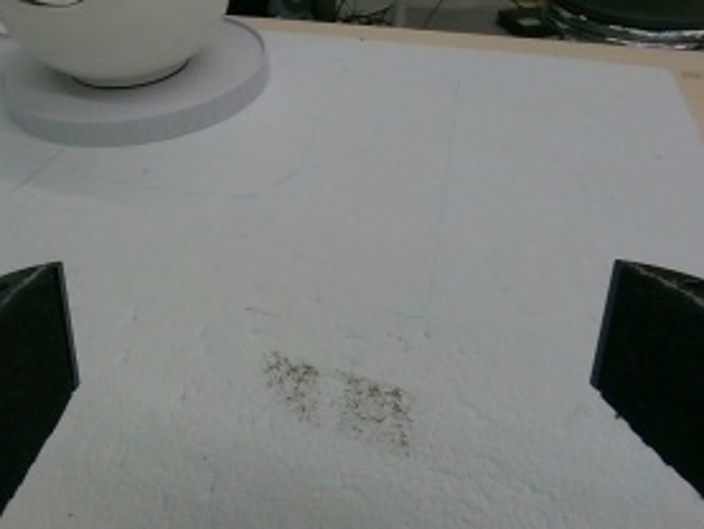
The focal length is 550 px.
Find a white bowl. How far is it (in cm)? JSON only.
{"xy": [110, 16], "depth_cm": 26.9}
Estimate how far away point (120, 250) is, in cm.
23.8
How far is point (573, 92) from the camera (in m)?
0.325
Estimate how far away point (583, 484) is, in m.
0.156
